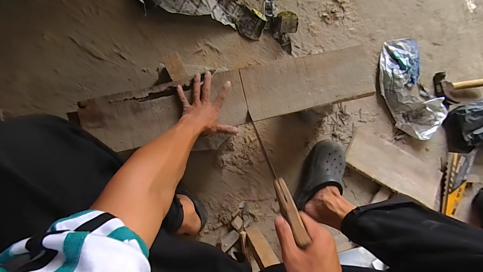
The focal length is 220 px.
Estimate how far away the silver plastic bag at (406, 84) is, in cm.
78.5
